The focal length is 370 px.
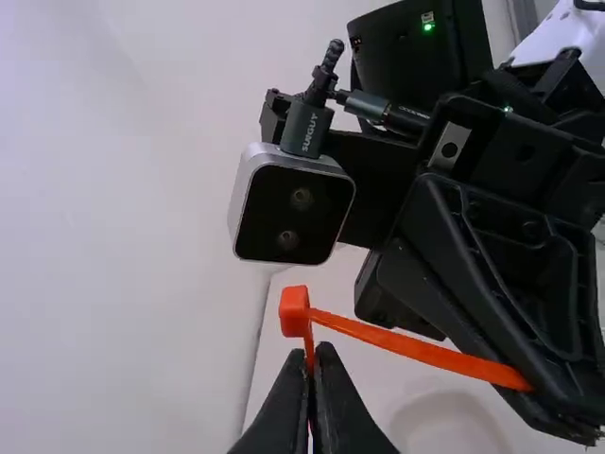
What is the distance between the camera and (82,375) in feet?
1.417

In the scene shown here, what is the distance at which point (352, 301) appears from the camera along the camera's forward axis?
81.0cm

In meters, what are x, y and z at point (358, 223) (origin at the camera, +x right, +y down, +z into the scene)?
(0.021, -0.003, 0.160)

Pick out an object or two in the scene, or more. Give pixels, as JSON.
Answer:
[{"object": "strap", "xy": [416, 349]}]

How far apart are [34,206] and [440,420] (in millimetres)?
600

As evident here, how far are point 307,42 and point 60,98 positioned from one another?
1.625 feet

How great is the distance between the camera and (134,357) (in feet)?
1.678

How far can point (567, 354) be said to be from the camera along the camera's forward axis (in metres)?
0.088

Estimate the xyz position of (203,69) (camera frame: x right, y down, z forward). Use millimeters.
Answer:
(-243, -366, 834)

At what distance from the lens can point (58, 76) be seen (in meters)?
0.617

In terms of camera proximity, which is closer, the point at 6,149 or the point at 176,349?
the point at 6,149

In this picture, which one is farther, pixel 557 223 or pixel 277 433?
pixel 557 223

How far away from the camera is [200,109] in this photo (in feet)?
2.866

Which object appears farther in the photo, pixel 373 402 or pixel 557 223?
pixel 373 402

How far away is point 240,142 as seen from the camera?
2.982 ft

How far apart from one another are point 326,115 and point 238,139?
818 millimetres

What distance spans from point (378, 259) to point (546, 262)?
5.9 cm

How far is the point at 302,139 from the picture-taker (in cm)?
13.0
